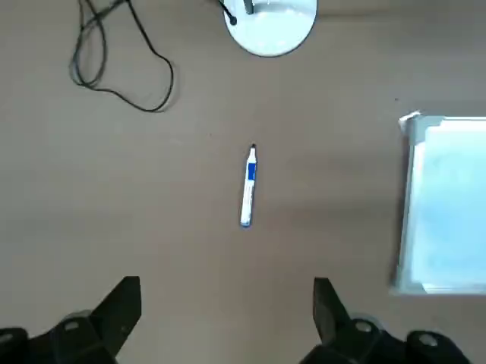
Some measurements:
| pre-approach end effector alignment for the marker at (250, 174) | 1.3 centimeters right; 2.8 centimeters up |
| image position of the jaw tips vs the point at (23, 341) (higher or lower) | higher |
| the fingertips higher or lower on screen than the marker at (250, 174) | lower |
